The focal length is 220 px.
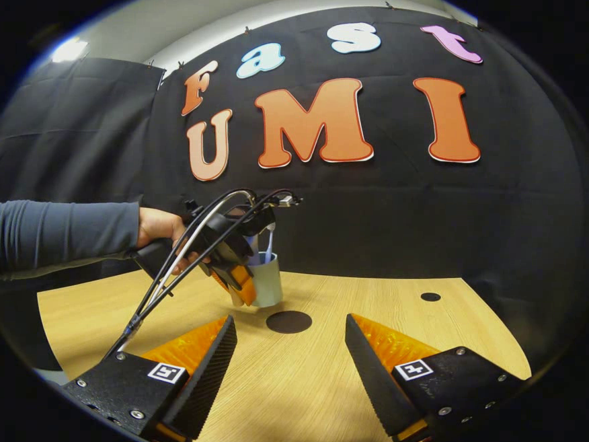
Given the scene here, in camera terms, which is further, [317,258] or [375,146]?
[317,258]

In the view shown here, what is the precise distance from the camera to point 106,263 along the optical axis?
699 mm

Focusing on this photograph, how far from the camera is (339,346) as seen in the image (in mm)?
291

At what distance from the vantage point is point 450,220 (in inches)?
18.29

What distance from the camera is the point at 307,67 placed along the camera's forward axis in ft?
1.730

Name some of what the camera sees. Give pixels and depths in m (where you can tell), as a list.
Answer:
- round black coaster (288, 321): 0.386 m
- grey sleeve (56, 238)
- wooden desktop (311, 395)
- cup (269, 280)

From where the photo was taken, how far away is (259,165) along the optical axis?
2.194 ft

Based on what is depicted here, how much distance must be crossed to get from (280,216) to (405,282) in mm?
450

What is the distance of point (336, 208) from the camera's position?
1.975ft

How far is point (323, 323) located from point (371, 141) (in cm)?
49.8

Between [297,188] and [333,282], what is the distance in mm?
334

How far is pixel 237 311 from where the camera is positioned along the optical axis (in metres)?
0.427

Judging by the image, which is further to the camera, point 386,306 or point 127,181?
point 127,181

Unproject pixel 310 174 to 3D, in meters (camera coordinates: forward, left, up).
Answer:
(0.604, -0.048, 0.151)

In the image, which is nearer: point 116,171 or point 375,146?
point 375,146

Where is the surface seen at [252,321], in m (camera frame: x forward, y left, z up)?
(0.387, 0.084, -0.229)

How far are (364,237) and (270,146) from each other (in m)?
0.417

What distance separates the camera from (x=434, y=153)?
1.434ft
